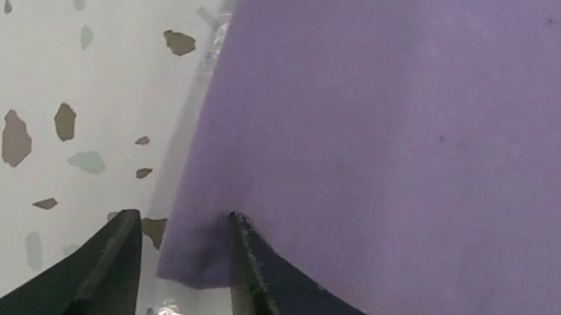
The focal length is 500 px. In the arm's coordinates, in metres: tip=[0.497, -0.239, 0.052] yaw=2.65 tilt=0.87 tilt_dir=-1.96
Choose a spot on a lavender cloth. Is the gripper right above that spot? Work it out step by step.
Lavender cloth: at (404, 121)
Spot straight below the gripper: (195, 210)
Error right in the picture ~ 0.071 m
Error up in the picture ~ 0.031 m
Picture right, in the arm's axes = (cos(yaw), sin(yaw)) = (cos(2.65), sin(2.65)) = (-0.882, 0.472)
Picture up, in the arm's axes = (-sin(yaw), cos(yaw)) = (-0.472, -0.882)
Move = error right * picture right + error up * picture up = 0.071 * (-0.882, 0.472) + 0.031 * (-0.472, -0.882) = (-0.077, 0.006) m
Goal = tip + move = (0.497, -0.239) + (-0.077, 0.006) = (0.420, -0.233) m
Length of the move = sqrt((-0.077)**2 + 0.006**2) = 0.077 m
Lined up (within 0.02 m)? 0.077 >= 0.02, so no
